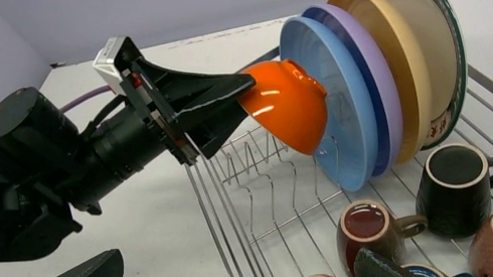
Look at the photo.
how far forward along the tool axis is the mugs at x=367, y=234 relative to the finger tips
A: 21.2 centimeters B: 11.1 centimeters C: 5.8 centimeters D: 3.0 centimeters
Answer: B
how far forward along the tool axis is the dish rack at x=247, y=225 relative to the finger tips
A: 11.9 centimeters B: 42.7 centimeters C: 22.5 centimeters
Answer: C
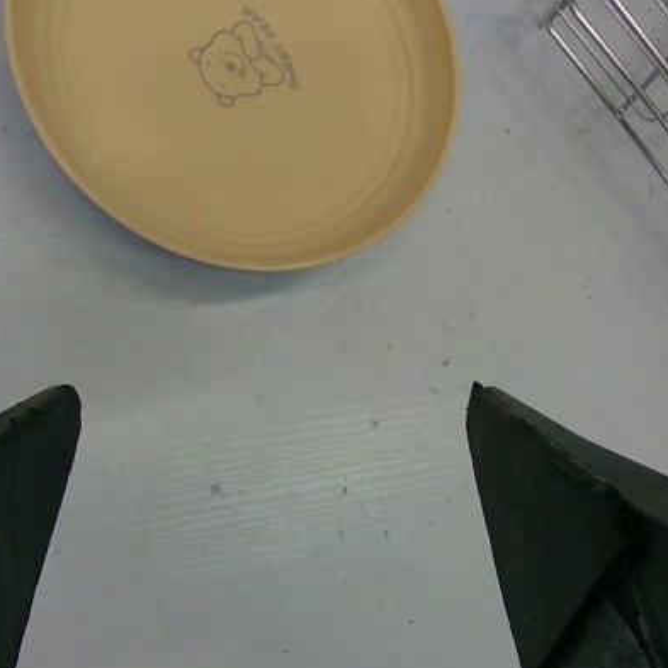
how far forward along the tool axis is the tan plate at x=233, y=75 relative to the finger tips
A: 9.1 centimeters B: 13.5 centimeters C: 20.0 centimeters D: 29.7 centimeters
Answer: C
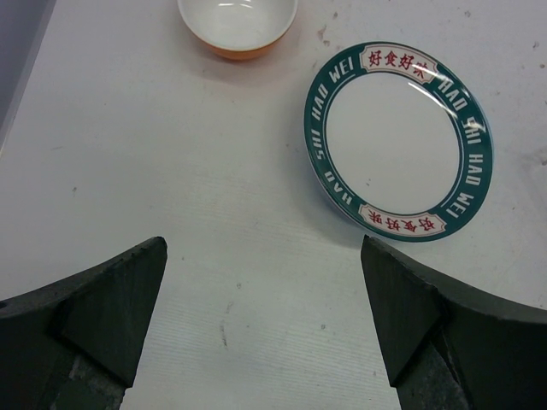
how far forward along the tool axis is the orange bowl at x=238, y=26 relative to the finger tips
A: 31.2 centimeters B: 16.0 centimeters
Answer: A
